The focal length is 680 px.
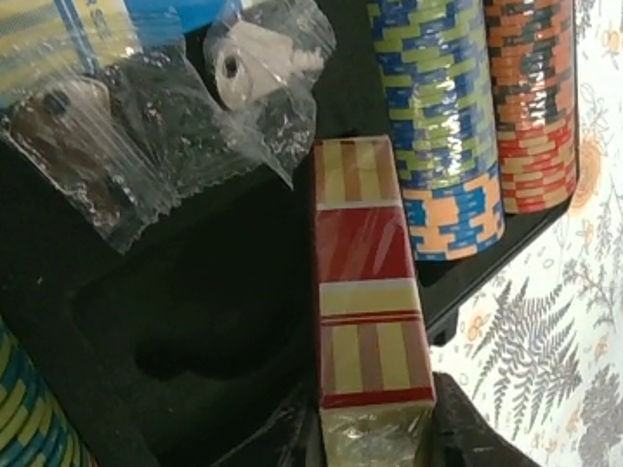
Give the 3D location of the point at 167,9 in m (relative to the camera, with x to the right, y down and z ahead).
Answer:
(-0.028, -0.044, 0.142)

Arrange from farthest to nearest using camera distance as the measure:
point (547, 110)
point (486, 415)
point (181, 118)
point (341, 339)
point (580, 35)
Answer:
point (486, 415)
point (580, 35)
point (547, 110)
point (181, 118)
point (341, 339)

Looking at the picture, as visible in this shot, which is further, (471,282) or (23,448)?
(471,282)

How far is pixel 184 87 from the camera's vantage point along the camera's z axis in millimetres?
147

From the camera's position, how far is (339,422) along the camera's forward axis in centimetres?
11.7

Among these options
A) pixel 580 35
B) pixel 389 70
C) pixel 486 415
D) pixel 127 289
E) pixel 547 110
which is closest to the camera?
pixel 127 289

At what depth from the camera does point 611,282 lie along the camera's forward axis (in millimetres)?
469

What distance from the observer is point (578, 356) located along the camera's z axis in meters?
0.458

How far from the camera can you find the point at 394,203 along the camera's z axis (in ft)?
0.501

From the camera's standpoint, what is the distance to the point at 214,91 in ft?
0.515

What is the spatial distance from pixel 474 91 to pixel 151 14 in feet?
0.320

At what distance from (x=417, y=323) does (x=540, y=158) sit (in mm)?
139

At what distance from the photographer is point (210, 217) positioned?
0.596ft

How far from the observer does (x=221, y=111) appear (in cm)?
15.0

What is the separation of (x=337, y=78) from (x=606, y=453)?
492 mm

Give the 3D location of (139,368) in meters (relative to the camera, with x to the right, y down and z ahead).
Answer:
(-0.044, 0.035, 0.179)

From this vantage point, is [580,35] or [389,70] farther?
[580,35]

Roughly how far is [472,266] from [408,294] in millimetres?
125

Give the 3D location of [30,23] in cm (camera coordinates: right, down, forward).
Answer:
(-4.8, -3.6, 12.6)

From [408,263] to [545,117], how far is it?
124 mm

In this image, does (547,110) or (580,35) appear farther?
(580,35)

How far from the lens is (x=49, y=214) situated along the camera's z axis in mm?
143

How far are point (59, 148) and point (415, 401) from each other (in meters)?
0.081
